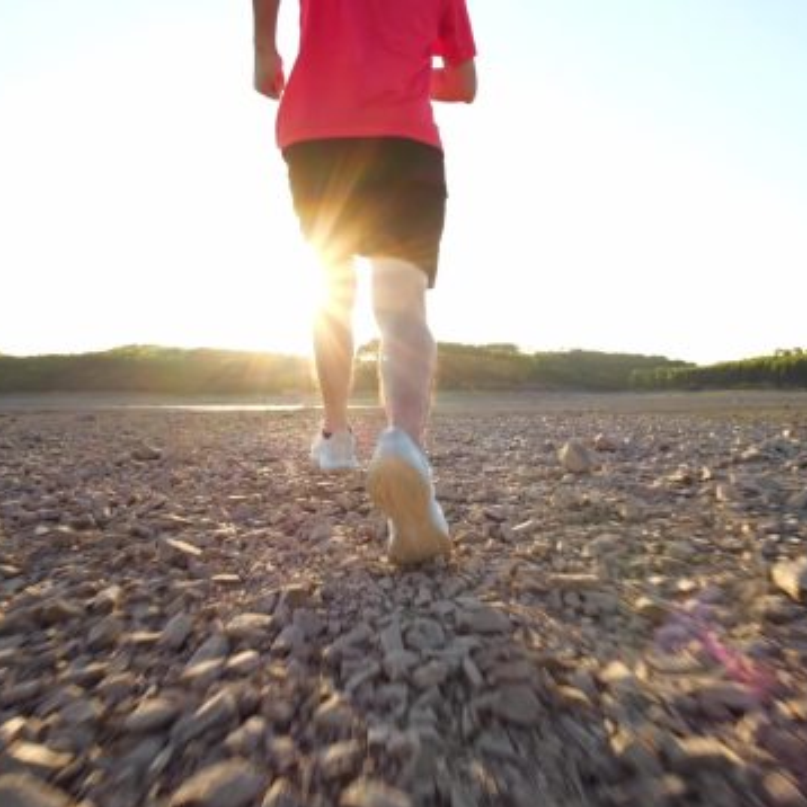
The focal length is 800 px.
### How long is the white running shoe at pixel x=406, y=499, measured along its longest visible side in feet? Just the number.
0.9

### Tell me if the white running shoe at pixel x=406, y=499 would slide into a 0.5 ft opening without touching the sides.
yep

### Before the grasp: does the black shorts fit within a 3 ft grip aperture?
yep

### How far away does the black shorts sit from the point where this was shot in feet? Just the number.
6.3

